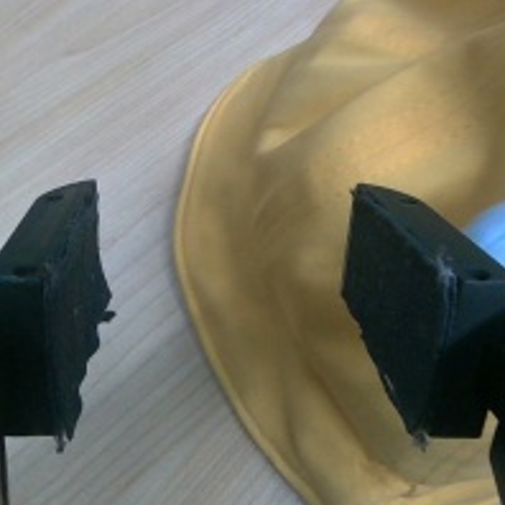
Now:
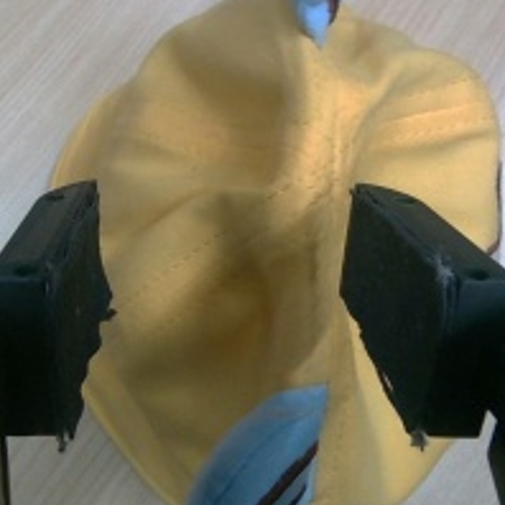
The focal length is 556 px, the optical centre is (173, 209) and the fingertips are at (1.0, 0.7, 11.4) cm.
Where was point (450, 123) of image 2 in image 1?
out of view
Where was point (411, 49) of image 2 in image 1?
out of view
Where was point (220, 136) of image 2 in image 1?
[434, 38]
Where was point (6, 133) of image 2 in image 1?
[164, 77]
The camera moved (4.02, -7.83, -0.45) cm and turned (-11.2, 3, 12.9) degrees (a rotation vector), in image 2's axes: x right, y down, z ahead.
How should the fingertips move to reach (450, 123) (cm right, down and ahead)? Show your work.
Match in image 1: out of view, so can't triangulate
Depth ≈ 14.3 cm
Right of the camera = (x − centre x) × depth ÷ focal length = (450 − 173) × 14.3 ÷ 556 = 7.1 cm
Down from the camera = (y − centre y) × depth ÷ focal length = (123 − 209) × 14.3 ÷ 556 = -2.2 cm
Offset = (right, down, depth) − fingertips = (7.1, -2.2, 14.3) − (1.0, 0.7, 11.4) = (6.1, -2.9, 2.9) cm
Between the fingers? no
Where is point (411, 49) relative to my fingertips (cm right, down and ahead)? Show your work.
Match in image 1: out of view, so can't triangulate
Depth ≈ 13.4 cm
Right of the camera = (x − centre x) × depth ÷ focal length = (411 − 173) × 13.4 ÷ 556 = 5.7 cm
Down from the camera = (y − centre y) × depth ÷ focal length = (49 − 209) × 13.4 ÷ 556 = -3.9 cm
Offset = (right, down, depth) − fingertips = (5.7, -3.9, 13.4) − (1.0, 0.7, 11.4) = (4.7, -4.6, 2.0) cm
Between the fingers? no
